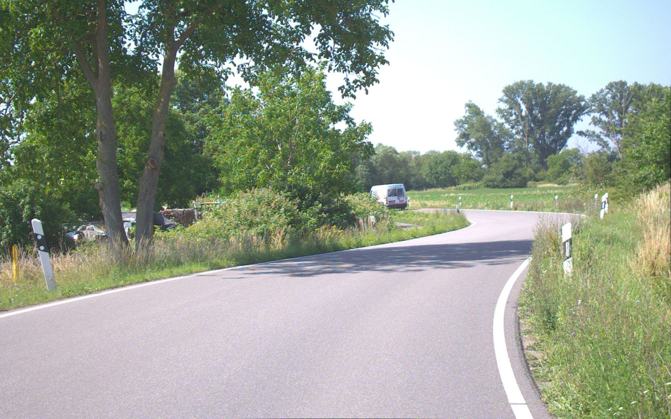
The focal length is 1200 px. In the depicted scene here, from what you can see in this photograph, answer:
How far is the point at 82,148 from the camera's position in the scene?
1147 inches

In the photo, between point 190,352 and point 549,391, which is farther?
point 190,352

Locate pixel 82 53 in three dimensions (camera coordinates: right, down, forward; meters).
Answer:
(-6.29, -3.79, 30.01)

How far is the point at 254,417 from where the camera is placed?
808cm

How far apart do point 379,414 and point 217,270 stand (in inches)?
575

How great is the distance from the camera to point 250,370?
32.8ft

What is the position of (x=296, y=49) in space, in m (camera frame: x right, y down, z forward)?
(-0.90, -3.73, 28.88)

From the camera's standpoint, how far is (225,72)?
106ft

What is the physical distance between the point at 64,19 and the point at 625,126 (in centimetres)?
4421

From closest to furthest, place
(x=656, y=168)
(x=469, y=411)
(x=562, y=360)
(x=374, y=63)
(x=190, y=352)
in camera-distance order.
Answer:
(x=469, y=411) < (x=562, y=360) < (x=190, y=352) < (x=374, y=63) < (x=656, y=168)

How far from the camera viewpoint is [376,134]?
53815mm

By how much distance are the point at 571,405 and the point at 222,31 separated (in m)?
18.9

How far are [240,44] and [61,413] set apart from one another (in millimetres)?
24100

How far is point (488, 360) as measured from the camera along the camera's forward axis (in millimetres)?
10792

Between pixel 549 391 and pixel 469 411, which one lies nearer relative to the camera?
pixel 469 411

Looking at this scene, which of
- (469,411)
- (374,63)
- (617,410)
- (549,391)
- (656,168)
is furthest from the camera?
(656,168)

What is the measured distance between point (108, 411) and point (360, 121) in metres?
48.8

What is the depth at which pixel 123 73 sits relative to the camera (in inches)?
1092

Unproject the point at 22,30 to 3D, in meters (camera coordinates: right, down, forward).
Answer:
(-6.95, -3.90, 26.79)

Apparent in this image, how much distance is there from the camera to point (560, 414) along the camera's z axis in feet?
27.2

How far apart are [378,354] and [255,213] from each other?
34.1 m

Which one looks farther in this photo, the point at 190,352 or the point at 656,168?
the point at 656,168

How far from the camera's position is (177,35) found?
27.7m
